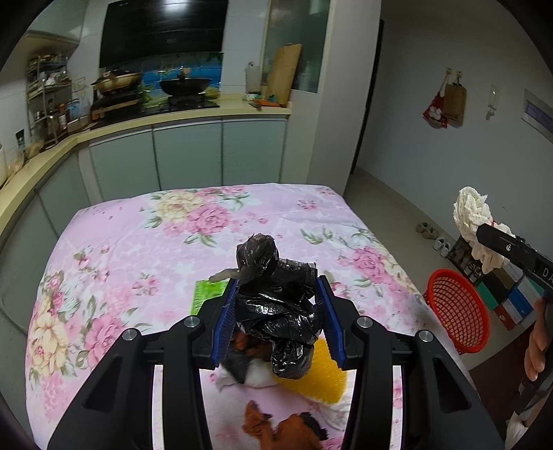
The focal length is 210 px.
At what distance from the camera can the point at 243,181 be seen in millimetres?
1261

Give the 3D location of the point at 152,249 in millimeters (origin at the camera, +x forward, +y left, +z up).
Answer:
(303, 199, -31)

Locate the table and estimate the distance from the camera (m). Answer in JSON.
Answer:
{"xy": [114, 242], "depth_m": 0.293}

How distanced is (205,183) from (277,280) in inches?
45.82

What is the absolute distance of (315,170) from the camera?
1.10 meters

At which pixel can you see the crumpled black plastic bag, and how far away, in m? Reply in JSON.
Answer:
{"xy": [276, 308], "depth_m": 0.096}

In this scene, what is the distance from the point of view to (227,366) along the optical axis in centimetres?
15.8

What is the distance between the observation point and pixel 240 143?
1.09 meters

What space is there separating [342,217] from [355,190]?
1.84 meters

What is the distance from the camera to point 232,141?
1.07 metres

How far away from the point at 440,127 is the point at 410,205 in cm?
88.5

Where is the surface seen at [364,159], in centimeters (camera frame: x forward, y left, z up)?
(232.4, -107.6, 85.8)

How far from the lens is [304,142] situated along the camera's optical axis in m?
1.05

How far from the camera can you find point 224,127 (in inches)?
39.25

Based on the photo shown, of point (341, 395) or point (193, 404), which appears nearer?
point (193, 404)

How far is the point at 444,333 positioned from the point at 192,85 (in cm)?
139.6

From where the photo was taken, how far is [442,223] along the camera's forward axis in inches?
62.89

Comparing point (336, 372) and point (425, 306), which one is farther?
point (425, 306)

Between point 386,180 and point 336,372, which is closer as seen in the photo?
point 336,372
